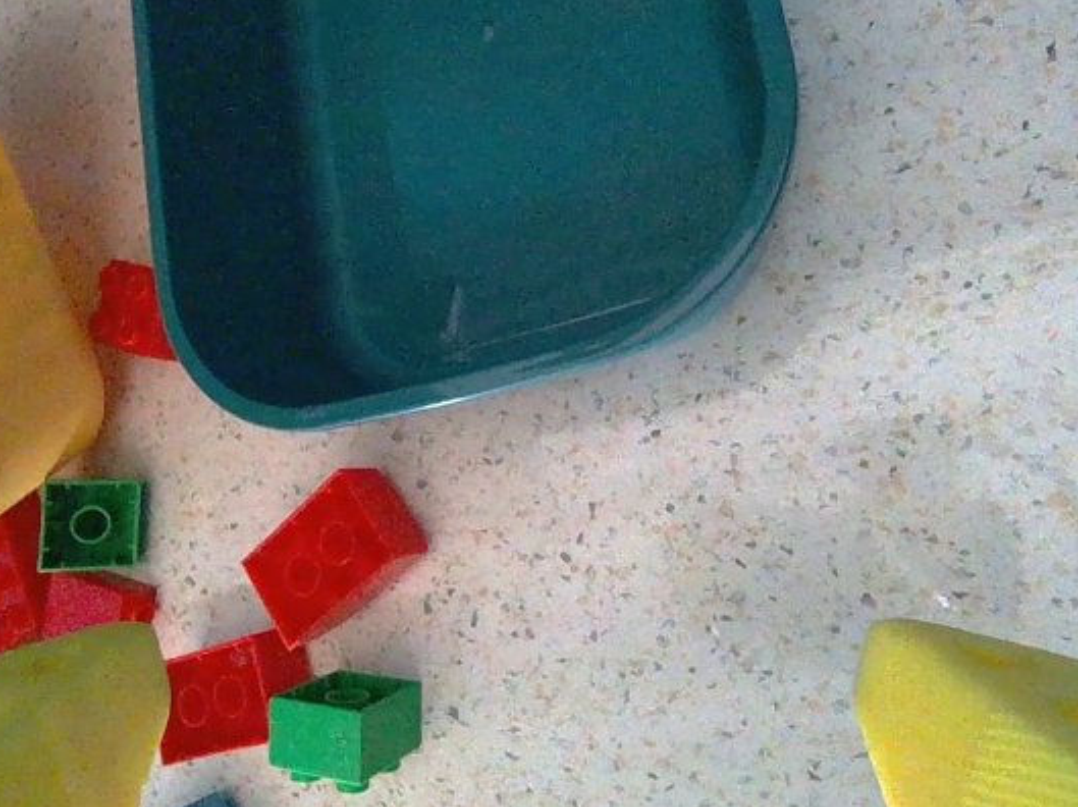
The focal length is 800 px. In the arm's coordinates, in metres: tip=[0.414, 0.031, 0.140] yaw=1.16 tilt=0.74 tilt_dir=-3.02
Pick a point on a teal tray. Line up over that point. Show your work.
Teal tray: pixel (453, 113)
Going straight down, the gripper lands at: (713, 565)
Offset right in the image ≈ -0.072 m
Offset up in the image ≈ 0.138 m
Image right, in the arm's axes = (cos(yaw), sin(yaw)) = (cos(1.16), sin(1.16)) = (0.399, 0.917)
Image up, in the arm's axes = (-sin(yaw), cos(yaw)) = (-0.917, 0.399)
Move = offset right × image right + offset up × image up = -0.072 × (0.399, 0.917) + 0.138 × (-0.917, 0.399) = (-0.155, -0.011) m
Target = tip + move = (0.414, 0.031) + (-0.155, -0.011) = (0.259, 0.020) m
Length of the move = √((-0.155)² + (-0.011)²) = 0.155 m
Lined up before moving (within 0.02 m)? 0.155 ≥ 0.02, so no
